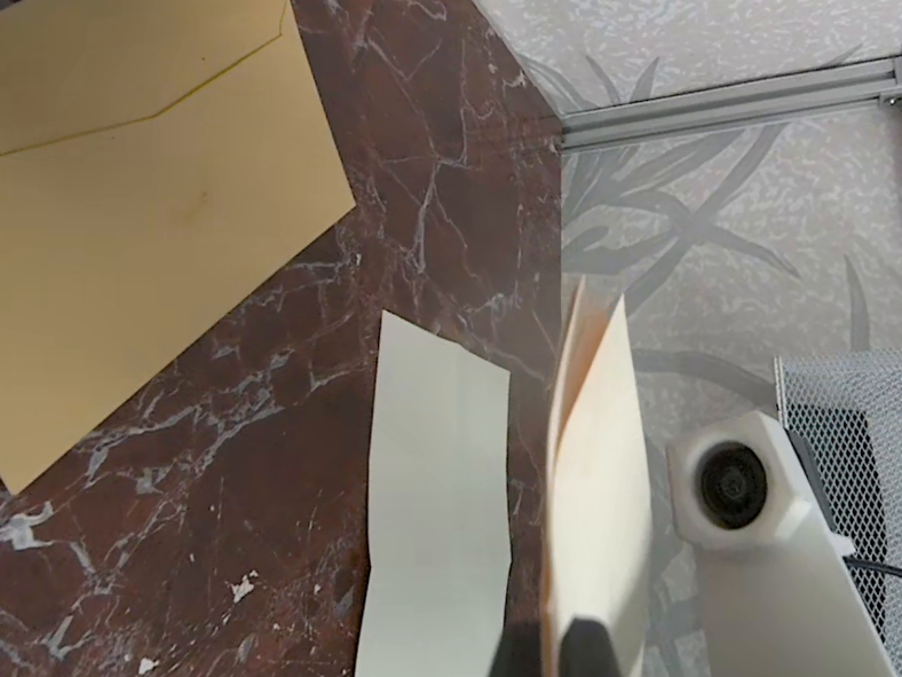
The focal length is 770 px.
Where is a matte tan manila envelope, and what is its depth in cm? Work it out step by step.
Location: (84, 167)
Edge pixels: (23, 1), (208, 329)
Span in the image = sqrt((208 - 23)**2 + (329 - 1)**2) = 377 px
Actual span ~ 13.6 cm
Distance from the camera = focal length * actual span / span in the image = 770 * 13.6 / 377 = 27.8 cm
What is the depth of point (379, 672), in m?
0.408
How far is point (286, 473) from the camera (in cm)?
35.8
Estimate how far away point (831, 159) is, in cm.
79.5
